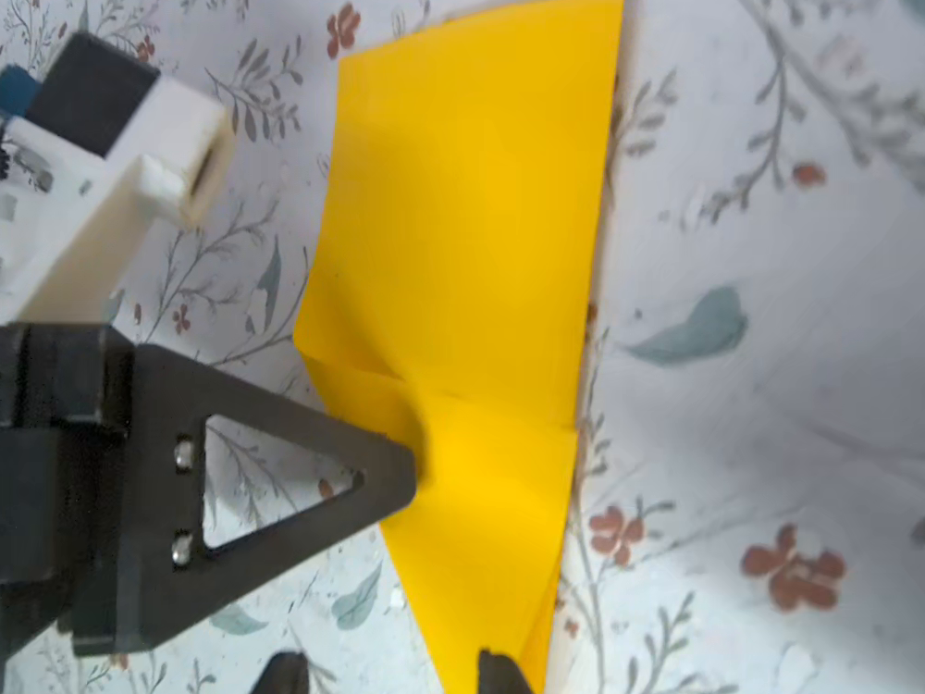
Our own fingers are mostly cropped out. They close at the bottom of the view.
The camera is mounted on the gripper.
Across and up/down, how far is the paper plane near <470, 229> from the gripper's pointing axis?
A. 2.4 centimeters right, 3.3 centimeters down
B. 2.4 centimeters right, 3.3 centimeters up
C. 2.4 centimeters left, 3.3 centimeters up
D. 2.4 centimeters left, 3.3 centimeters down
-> B.
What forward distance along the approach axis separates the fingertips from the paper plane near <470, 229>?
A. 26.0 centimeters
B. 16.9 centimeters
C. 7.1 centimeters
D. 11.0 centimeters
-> D.
